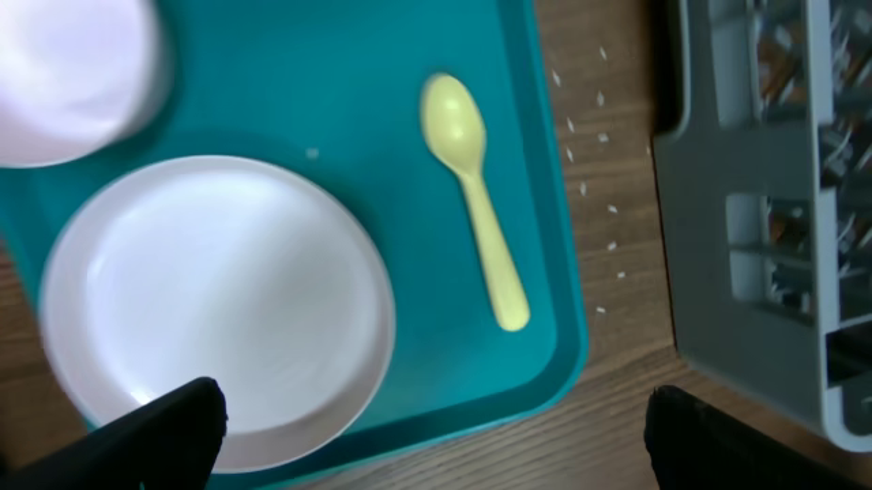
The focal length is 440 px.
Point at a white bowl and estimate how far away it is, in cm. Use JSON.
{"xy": [215, 276], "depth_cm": 26.0}
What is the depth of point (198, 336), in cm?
26.5
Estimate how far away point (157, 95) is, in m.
0.234
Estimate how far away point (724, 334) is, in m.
0.263
